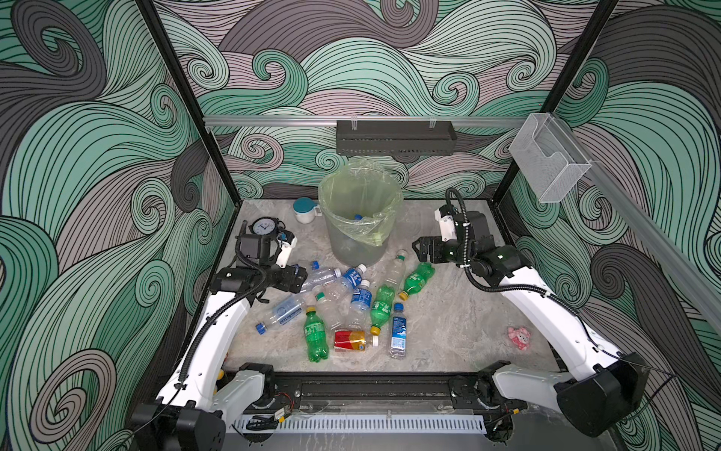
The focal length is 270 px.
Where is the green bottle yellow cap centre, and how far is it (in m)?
(381, 307), 0.851 m
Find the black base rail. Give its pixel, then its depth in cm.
(328, 391), 76.5 cm
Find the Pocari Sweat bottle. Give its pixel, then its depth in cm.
(361, 300), 87.3 cm
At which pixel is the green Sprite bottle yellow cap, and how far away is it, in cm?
(314, 329), 80.8 cm
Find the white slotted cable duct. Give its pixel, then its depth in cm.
(298, 424), 71.2 cm
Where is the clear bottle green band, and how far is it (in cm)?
(331, 315), 89.2 cm
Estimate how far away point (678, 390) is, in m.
0.576
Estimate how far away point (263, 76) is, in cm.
86.5
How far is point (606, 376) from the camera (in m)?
0.380
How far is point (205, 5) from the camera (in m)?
0.740
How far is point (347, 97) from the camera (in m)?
0.901
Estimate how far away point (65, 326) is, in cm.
53.9
